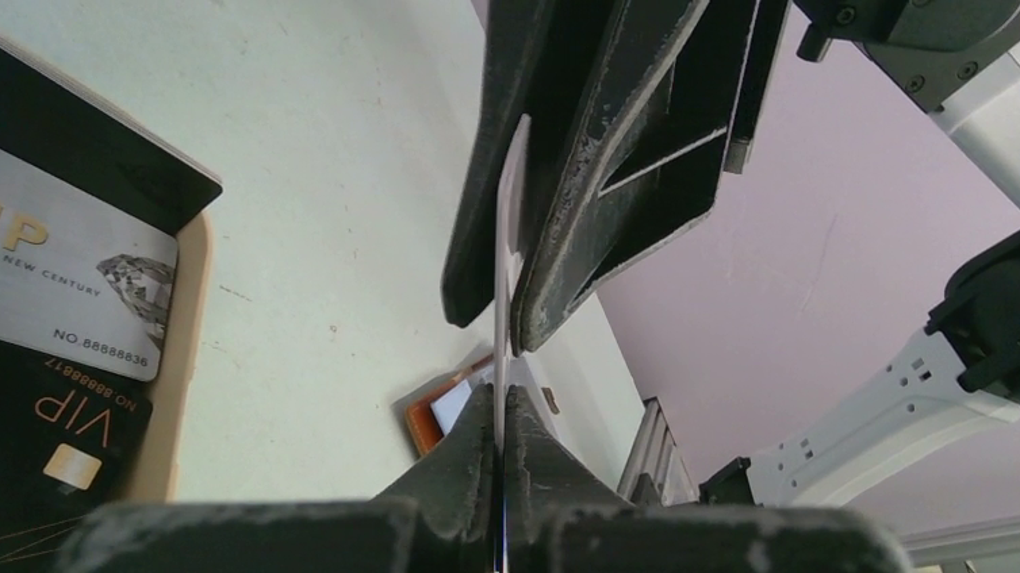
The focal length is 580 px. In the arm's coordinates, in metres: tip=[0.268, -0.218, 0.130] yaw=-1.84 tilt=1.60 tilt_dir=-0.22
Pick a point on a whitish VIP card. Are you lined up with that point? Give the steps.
Whitish VIP card: pixel (52, 266)
Where the gripper would land if lowered vertically: (191, 513)
Offset right in the picture ≈ -0.081 m
Offset up in the picture ≈ 0.031 m
Picture right, in the arm's axes = (cos(yaw), sin(yaw)) = (cos(-1.84), sin(-1.84)) = (-0.266, -0.964)
Picture up, in the arm's axes = (-sin(yaw), cos(yaw)) = (0.964, -0.266)
Move = offset right × picture right + offset up × picture up = -0.081 × (-0.266, -0.964) + 0.031 × (0.964, -0.266) = (0.051, 0.070) m
New position = tip + move = (0.268, -0.218) + (0.051, 0.070) = (0.319, -0.148) m
Distance to move = √(0.051² + 0.070²) = 0.087 m
Lined up (within 0.02 m)? 0.087 ≥ 0.02, so no
